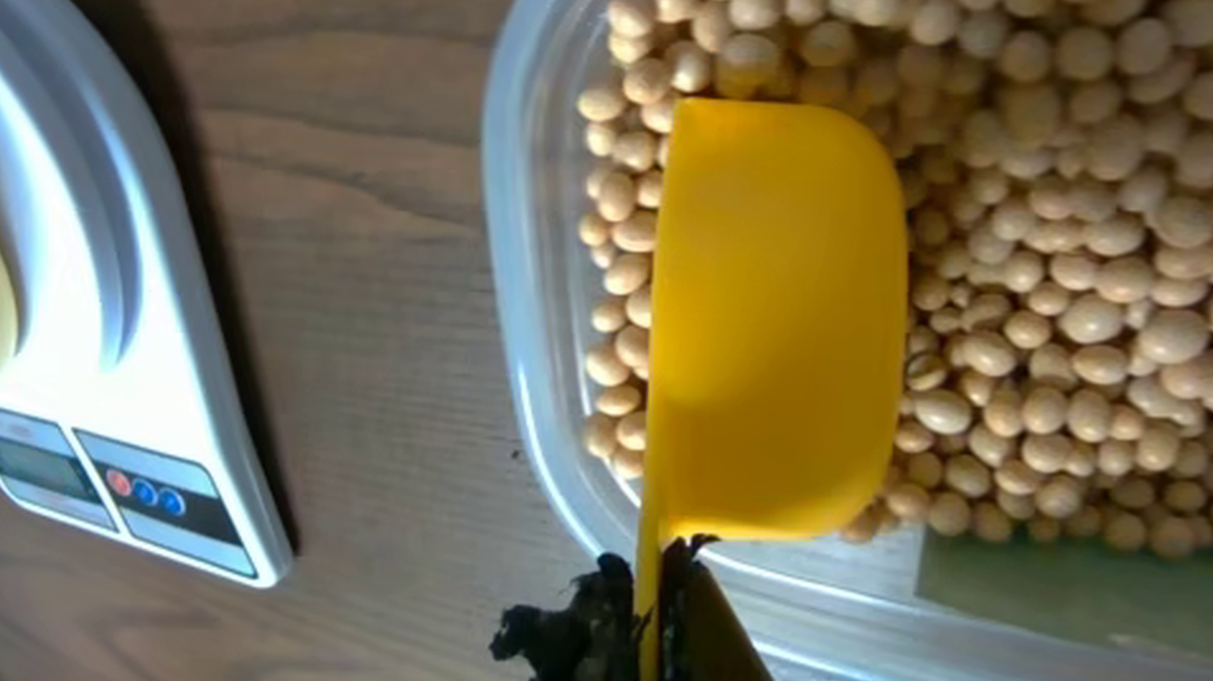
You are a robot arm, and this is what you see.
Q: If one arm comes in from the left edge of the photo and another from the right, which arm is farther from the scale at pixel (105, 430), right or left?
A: right
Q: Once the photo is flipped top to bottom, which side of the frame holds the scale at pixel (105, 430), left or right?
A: left
